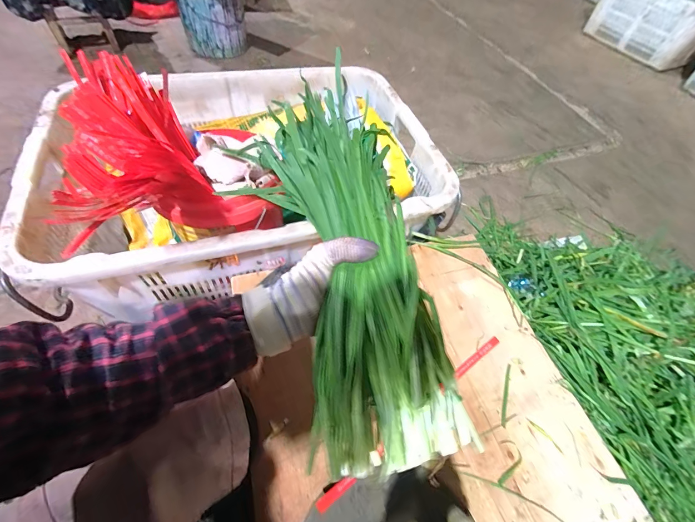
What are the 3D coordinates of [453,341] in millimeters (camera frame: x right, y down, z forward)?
(166, 126, 495)

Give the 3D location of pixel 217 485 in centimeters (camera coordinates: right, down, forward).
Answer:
(-13.1, 22.6, 32.0)

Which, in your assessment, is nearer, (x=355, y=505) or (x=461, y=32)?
(x=355, y=505)

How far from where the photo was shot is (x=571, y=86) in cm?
152.7

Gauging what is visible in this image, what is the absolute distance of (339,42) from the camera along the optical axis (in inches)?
59.49

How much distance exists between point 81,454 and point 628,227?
1.334m

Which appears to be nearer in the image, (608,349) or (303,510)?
(303,510)

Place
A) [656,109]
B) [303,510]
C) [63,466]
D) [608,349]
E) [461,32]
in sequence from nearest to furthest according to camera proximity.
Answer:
[63,466] → [303,510] → [608,349] → [656,109] → [461,32]

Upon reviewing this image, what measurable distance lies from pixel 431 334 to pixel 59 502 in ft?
1.209

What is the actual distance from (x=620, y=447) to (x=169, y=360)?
61.7 cm

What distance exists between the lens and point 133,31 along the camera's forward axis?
1397mm

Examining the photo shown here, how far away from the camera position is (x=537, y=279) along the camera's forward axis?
0.599 meters

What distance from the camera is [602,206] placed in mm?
1042

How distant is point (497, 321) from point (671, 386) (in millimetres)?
246

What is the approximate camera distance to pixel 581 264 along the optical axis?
0.564 m

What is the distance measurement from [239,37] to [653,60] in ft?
6.688

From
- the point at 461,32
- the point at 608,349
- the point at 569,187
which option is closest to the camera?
the point at 608,349

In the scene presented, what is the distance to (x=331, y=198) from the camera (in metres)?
0.345

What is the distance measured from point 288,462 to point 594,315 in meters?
0.501

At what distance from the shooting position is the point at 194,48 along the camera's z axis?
1.369 meters

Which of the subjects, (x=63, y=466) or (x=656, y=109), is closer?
(x=63, y=466)

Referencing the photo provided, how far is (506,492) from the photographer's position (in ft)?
1.281

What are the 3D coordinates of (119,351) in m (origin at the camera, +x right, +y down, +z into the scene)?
(-0.189, 0.075, 0.263)
